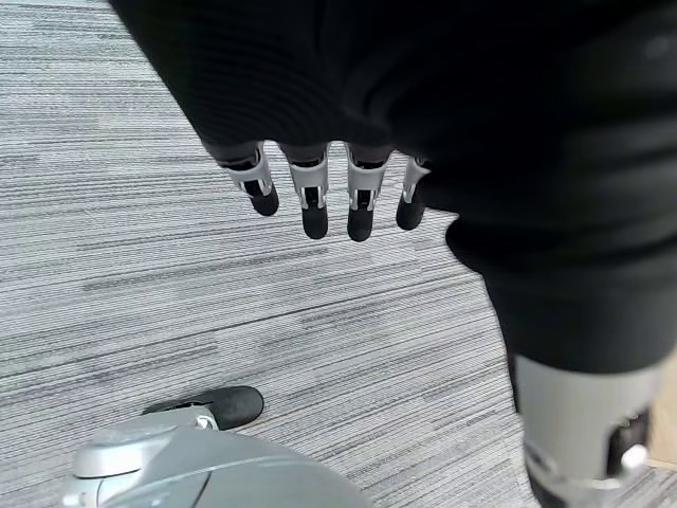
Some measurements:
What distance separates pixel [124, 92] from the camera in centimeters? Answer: 51.0
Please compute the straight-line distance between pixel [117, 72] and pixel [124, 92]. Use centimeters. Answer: 3.2
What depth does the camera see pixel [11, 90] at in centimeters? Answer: 46.0
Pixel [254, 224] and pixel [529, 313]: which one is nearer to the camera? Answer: pixel [529, 313]
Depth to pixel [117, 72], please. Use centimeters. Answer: 50.8
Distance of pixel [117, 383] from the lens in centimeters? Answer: 46.4
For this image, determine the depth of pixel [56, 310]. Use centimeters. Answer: 45.3
